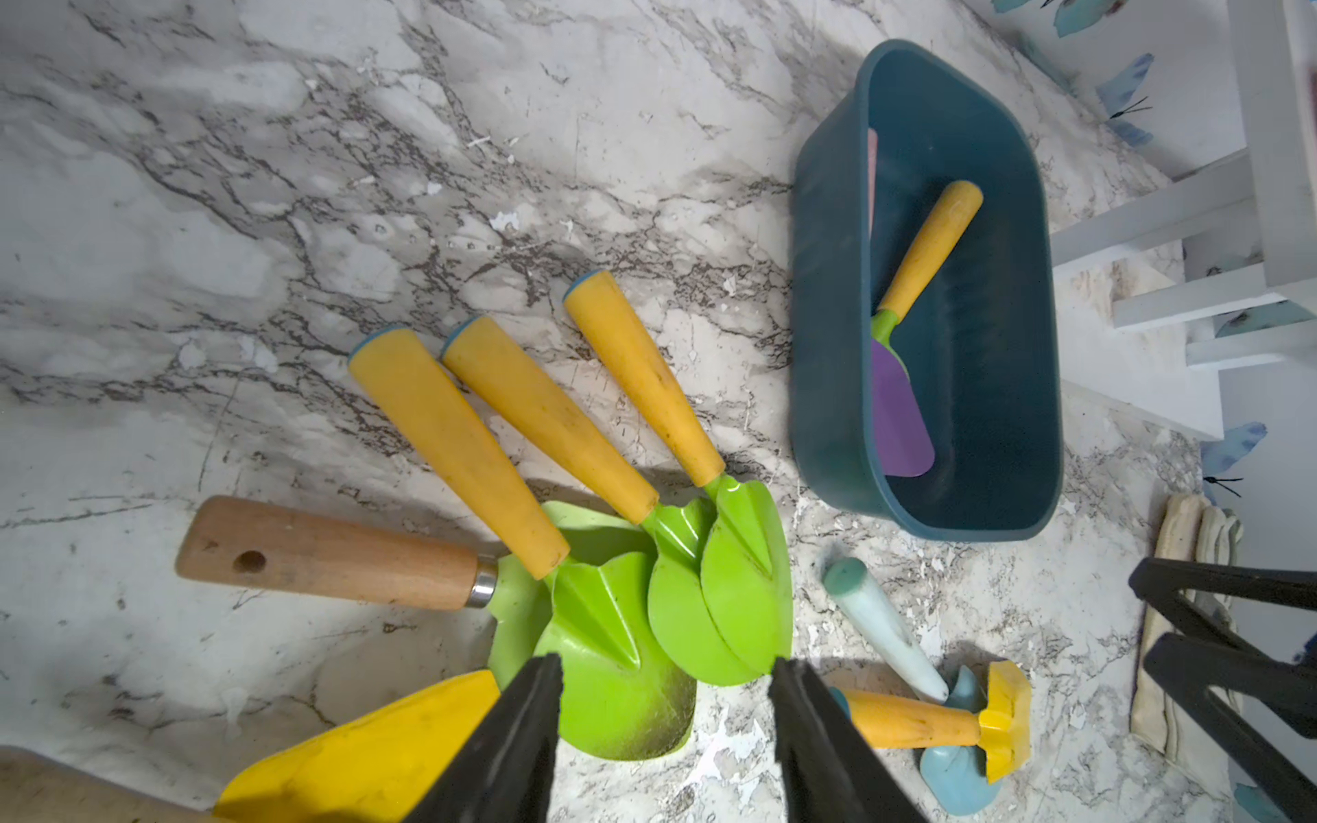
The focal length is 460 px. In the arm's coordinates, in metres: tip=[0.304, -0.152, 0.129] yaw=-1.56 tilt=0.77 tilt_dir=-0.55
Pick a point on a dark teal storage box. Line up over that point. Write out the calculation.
Dark teal storage box: pixel (997, 400)
Where the gripper would land: (554, 599)
Offset right in the picture ≈ 0.278 m
Offset up in the picture ≈ 0.094 m
Picture right, in the arm's axes = (cos(yaw), sin(yaw)) = (cos(-1.56), sin(-1.56)) = (0.011, -1.000)
Picture up, in the arm's axes = (-sin(yaw), cos(yaw)) = (1.000, 0.011)
Move = offset right × picture right + offset up × picture up = 0.278 × (0.011, -1.000) + 0.094 × (1.000, 0.011) = (0.097, -0.277) m
Goal = tip + move = (0.304, -0.152) + (0.097, -0.277) = (0.401, -0.429) m
Distance to move = √(0.097² + (-0.277)²) = 0.293 m
Already lined up (within 0.02 m)? 0.293 ≥ 0.02, so no
